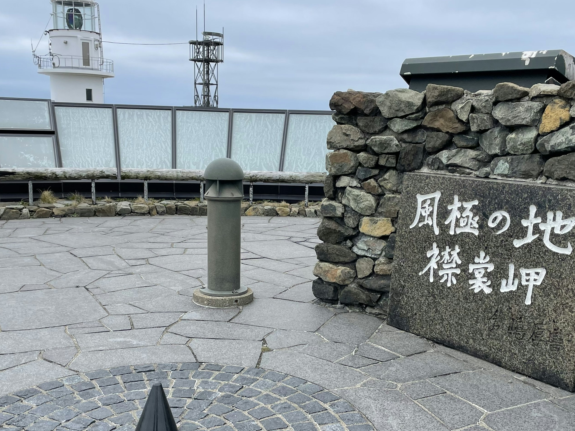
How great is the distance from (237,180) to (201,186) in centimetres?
510

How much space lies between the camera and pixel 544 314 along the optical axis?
343 cm

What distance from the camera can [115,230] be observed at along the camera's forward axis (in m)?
7.97

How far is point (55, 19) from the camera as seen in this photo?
29015 millimetres

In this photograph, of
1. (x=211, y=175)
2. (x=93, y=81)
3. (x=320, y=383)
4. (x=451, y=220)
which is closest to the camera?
(x=320, y=383)

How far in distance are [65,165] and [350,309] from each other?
263 inches

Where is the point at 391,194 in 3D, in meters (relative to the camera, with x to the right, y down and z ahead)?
(0.78, -0.15, 4.45)

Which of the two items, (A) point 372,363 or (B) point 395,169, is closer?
(A) point 372,363

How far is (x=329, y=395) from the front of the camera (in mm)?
3198

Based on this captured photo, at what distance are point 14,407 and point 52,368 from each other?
0.50m

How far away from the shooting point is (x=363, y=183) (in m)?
4.61

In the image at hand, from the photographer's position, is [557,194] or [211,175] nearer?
[557,194]

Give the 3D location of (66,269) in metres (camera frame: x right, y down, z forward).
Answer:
(-2.18, 0.54, 5.77)

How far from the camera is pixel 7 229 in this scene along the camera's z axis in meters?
7.85

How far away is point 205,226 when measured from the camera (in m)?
8.69

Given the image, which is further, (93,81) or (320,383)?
(93,81)

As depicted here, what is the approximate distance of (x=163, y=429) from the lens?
8.43ft

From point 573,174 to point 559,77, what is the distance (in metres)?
0.98

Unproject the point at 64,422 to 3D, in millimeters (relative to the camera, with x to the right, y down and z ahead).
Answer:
(-1095, 1014, 2825)

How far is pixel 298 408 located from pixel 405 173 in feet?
6.49

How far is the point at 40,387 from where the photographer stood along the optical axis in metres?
3.21

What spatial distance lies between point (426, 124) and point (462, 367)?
1.68 meters

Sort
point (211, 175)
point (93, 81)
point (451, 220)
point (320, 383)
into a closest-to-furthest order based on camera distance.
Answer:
point (320, 383) < point (451, 220) < point (211, 175) < point (93, 81)
